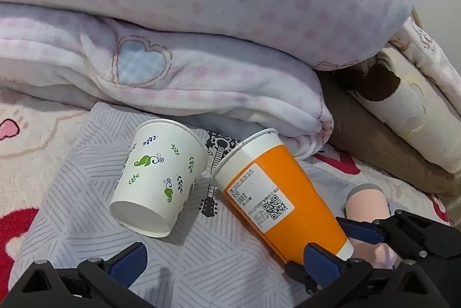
Q: Planning a pinch grasp on the leaf-print cup @ (159, 178): how wide is it? Answer in mm. Tell me briefly.
A: The real width of the leaf-print cup @ (159, 178) is roughly 58 mm.
Q: how far between the leaf-print cup @ (159, 178) and the grey cloth @ (220, 274)
Answer in mm. Tell me briefly.
A: The leaf-print cup @ (159, 178) and the grey cloth @ (220, 274) sit about 97 mm from each other.
Q: How long is the leaf-print cup @ (159, 178) in actual size? Answer in mm. Tell me briefly.
A: Measured end to end, the leaf-print cup @ (159, 178) is approximately 98 mm.
